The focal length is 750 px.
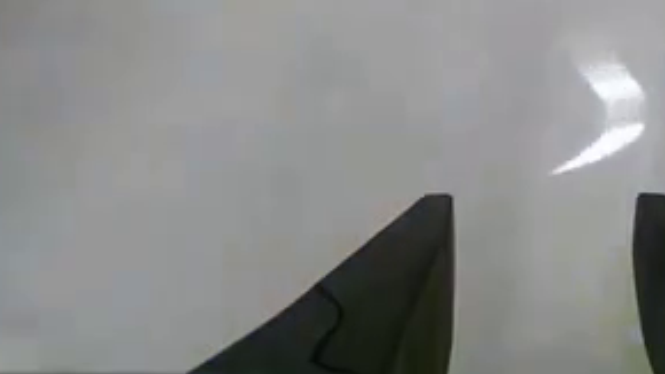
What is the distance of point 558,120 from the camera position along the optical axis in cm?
22.4

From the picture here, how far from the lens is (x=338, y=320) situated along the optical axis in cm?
7.0

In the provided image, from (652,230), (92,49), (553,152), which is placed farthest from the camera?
(92,49)

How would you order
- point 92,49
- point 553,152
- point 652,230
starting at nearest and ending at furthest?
point 652,230
point 553,152
point 92,49

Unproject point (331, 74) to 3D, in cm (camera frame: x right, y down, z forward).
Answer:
(0.0, -3.7, 24.5)

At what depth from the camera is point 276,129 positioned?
244 millimetres

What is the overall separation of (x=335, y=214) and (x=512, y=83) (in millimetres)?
69

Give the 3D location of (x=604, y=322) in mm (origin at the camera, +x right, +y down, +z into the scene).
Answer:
(77, 39, 207)

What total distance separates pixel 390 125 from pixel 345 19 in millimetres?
41

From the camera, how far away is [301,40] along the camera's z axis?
25.0 centimetres

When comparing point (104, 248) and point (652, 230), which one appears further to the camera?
point (104, 248)

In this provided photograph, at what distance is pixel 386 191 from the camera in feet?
0.76

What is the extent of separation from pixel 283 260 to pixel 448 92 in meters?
0.07

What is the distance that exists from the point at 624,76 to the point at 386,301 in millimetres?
179

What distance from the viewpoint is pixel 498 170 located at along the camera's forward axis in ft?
0.74

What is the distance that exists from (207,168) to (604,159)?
12.4 centimetres

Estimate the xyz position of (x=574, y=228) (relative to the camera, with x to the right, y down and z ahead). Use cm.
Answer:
(7.2, 1.3, 21.5)

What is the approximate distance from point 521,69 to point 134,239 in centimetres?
13.1

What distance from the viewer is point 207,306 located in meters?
0.23

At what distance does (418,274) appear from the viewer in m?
0.08

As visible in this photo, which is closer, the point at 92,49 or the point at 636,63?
the point at 636,63

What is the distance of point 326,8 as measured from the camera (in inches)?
9.90

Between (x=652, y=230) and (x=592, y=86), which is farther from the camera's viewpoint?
(x=592, y=86)
